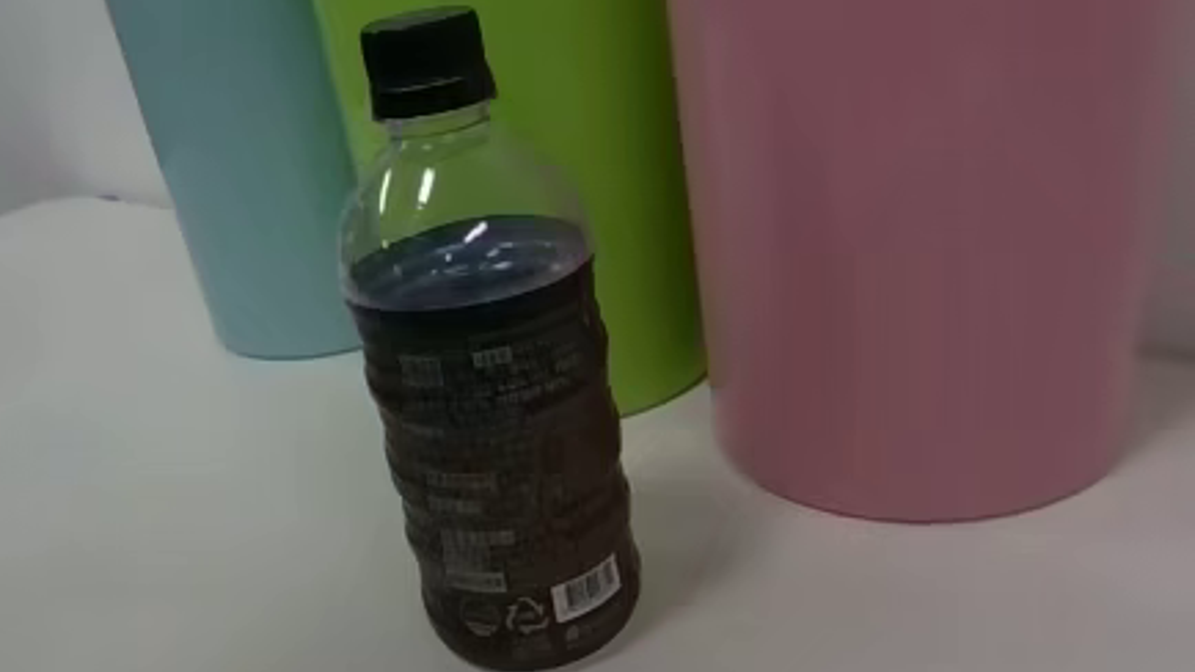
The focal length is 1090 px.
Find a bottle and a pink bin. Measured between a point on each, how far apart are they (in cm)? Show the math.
Bottle: at (472, 293), depth ~ 26.2 cm
Pink bin: at (926, 95), depth ~ 28.7 cm
Gap in the image plane ~ 13.2 cm
Depth gap = 28.7 - 26.2 = 2.5 cm
Distance = sqrt(gap in the image plane**2 + depth gap**2) = sqrt(13.2**2 + 2.5**2) = 13.4 cm
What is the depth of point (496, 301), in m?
0.263
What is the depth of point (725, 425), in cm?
40.0
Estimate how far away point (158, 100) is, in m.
0.497
